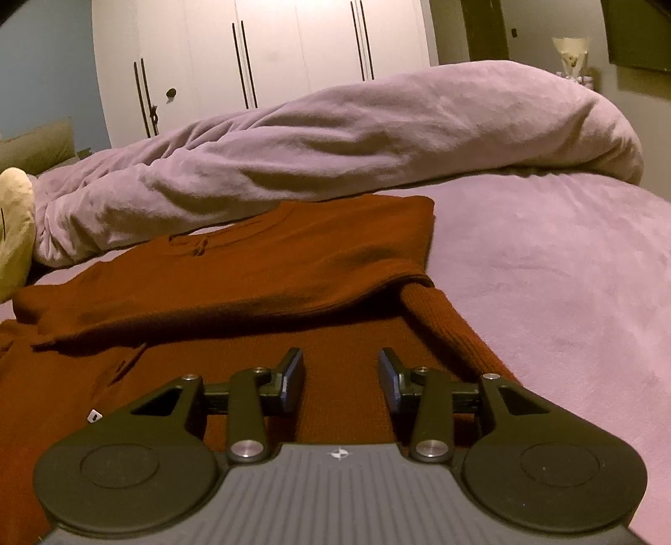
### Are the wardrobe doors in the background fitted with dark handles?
Yes, the wardrobe doors have long, dark handles.

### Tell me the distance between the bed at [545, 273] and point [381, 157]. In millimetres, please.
278 mm

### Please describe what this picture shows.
The picture shows a rust-brown knit garment lying on a bed with pale purple bedding, with a two-fingered gripper in the foreground and white wardrobes in the background.

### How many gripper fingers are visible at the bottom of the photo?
Two fingers.

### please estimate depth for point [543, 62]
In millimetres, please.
1733 mm

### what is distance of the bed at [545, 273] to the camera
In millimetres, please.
196 mm

